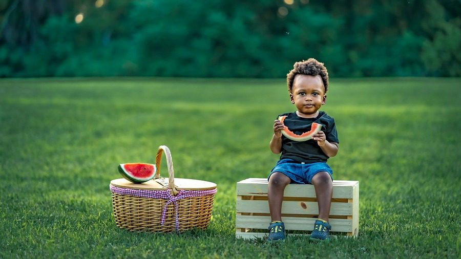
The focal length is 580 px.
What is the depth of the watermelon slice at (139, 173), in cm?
484.8
